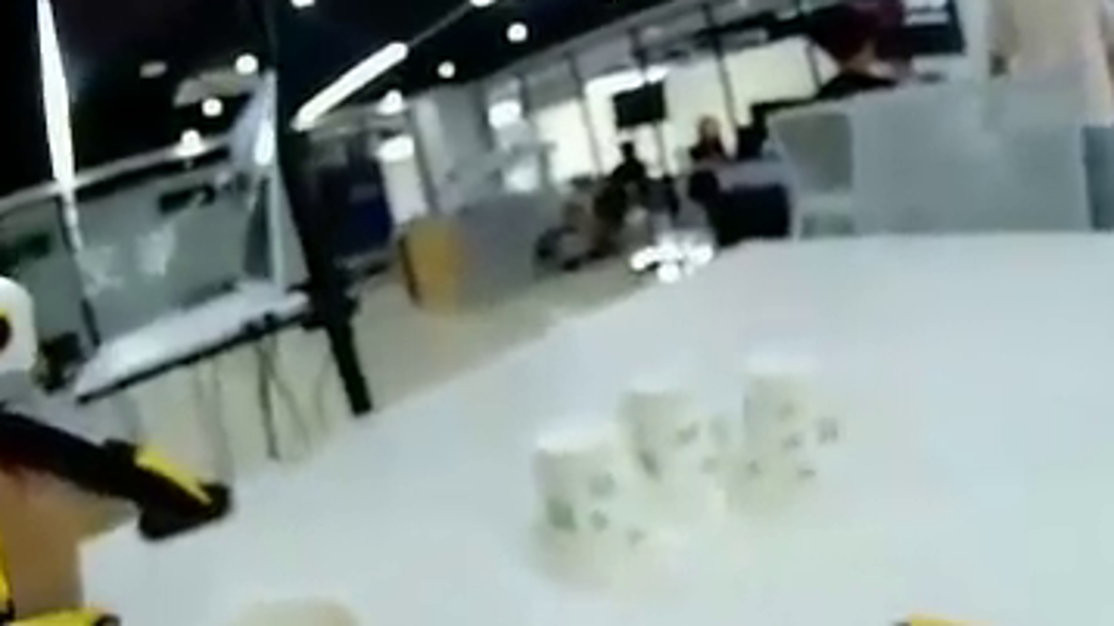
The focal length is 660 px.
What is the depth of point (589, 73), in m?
5.167
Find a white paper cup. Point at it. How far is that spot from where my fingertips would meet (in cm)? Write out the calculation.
Where the fingertips would meet: pixel (553, 606), depth ≈ 12.8 cm
White paper cup: pixel (599, 527), depth ≈ 32.9 cm
Forward = object depth - fingertip depth = 32.9 - 12.8 = 20.1 cm
Right of the fingertips ≈ 4.1 cm
Down from the fingertips ≈ 4.3 cm
Total distance = √(forward² + right² + down²) = √(20.1² + 4.1² + 4.3²) = 21.0 cm
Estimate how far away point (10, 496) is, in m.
0.279
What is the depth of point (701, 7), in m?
4.927
